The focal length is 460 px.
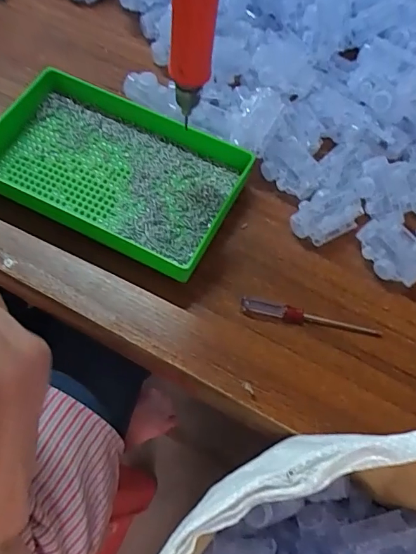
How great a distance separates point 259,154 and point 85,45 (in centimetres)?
26.0

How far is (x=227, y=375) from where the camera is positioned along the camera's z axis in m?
0.397

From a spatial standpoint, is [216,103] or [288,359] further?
[216,103]

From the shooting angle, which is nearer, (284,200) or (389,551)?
(389,551)

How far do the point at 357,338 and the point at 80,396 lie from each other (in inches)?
11.00

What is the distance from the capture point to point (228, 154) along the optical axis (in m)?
0.466

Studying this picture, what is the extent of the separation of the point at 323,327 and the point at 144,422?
49.2 cm

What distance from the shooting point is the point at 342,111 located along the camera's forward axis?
0.493 m

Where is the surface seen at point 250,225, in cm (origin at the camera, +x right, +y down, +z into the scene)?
(4.2, -5.1, 46.7)

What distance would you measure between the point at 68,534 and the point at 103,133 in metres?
0.404

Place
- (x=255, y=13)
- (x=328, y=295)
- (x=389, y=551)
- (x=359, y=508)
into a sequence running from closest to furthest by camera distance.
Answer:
(x=389, y=551) < (x=359, y=508) < (x=328, y=295) < (x=255, y=13)

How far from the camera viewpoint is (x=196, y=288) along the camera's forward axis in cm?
43.0

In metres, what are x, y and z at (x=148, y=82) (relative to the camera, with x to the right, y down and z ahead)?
(-0.060, -0.197, 0.477)

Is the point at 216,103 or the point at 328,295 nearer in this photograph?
the point at 328,295

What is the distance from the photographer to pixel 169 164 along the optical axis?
47.1cm

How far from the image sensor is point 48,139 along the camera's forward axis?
1.558 feet

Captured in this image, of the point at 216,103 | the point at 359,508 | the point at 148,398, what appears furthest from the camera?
the point at 148,398

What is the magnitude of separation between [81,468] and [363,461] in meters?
0.302

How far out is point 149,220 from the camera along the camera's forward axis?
17.41 inches

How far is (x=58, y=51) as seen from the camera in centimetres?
55.2

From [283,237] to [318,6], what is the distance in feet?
0.853

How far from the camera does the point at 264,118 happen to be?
0.472 meters

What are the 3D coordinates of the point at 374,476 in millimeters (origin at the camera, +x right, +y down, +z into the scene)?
(128, 154, 354)
